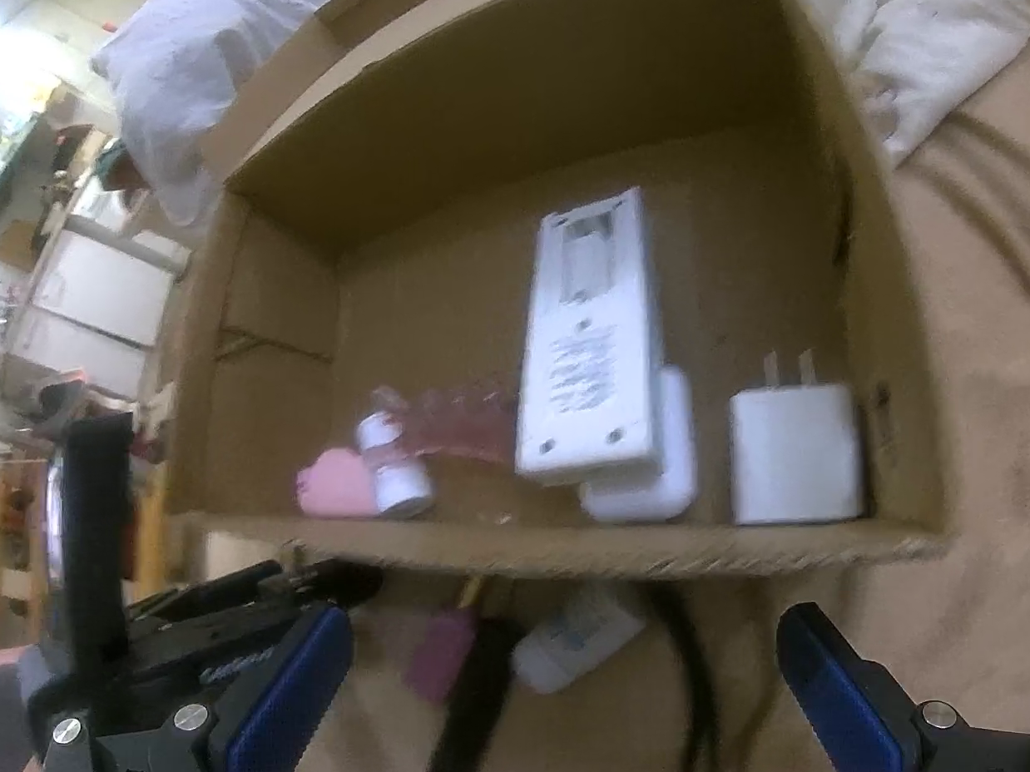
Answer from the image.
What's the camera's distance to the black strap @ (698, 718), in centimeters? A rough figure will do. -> 16 cm
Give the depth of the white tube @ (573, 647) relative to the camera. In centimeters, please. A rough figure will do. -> 17 cm
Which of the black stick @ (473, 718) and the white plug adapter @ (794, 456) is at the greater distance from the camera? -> the black stick
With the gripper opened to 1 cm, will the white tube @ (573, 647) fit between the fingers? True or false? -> false
